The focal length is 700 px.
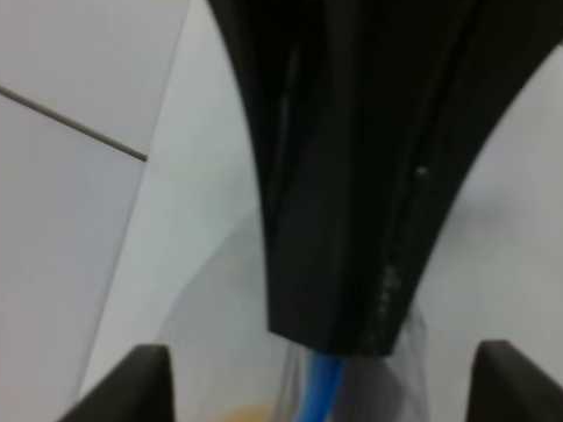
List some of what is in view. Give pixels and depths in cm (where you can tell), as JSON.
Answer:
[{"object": "blue zipper strip", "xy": [320, 399]}, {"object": "bag", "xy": [235, 405], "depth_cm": 38.1}]

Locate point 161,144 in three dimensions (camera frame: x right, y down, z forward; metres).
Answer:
(-0.092, -0.050, 0.543)

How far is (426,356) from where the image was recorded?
1.014 feet

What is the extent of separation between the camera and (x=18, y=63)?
1.748 feet

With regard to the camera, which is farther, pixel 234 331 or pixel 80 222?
pixel 80 222

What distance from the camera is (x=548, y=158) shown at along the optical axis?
30.2 cm

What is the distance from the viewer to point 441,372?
301 mm

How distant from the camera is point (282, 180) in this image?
0.14 metres

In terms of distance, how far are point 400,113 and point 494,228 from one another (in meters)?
0.20

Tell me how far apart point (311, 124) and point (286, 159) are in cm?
1.1

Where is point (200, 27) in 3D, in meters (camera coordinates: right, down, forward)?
(-0.063, -0.145, 0.563)

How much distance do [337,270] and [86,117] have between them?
1.554ft

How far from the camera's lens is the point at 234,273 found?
1.384ft

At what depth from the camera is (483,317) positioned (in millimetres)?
297

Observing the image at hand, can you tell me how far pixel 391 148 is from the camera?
0.12 metres

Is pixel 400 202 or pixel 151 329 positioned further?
pixel 151 329

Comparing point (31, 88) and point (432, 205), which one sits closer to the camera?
point (432, 205)
